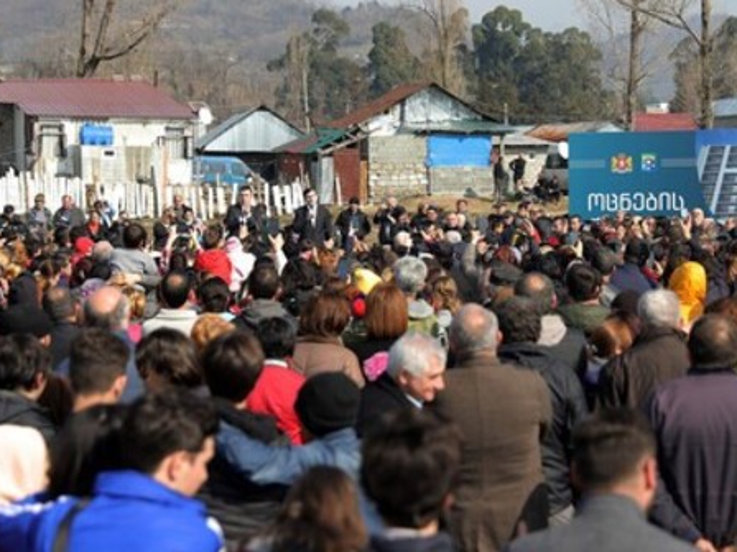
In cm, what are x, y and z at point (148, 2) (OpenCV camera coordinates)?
(-825, -1030, 5762)

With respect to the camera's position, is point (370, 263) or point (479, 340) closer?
point (479, 340)

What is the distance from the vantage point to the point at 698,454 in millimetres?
6503

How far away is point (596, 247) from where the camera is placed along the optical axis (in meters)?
12.5

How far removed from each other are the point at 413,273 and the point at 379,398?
3.50 meters

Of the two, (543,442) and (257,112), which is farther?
(257,112)

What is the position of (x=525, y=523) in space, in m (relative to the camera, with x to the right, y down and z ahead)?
(0.68, 1.07, 6.58)

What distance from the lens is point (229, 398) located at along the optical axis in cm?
628

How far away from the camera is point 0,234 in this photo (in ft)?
65.0

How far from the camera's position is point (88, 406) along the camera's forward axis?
5.82 m

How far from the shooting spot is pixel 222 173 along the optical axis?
51.5 metres

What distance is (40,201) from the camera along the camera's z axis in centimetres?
2594

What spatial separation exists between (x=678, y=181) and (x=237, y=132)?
3776 centimetres

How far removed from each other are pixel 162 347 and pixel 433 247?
32.8ft

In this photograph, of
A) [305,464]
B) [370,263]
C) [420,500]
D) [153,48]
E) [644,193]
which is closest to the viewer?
[420,500]

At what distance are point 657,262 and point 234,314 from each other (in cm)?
651

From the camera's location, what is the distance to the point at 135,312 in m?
9.44

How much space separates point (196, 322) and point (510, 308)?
171 cm

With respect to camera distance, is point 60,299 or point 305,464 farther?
point 60,299

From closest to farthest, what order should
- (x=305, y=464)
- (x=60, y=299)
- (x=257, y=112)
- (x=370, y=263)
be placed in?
(x=305, y=464), (x=60, y=299), (x=370, y=263), (x=257, y=112)

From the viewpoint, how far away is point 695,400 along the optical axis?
654cm

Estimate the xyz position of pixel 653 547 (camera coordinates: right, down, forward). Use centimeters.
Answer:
(83, 80, 443)

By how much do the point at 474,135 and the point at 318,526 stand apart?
48697 mm
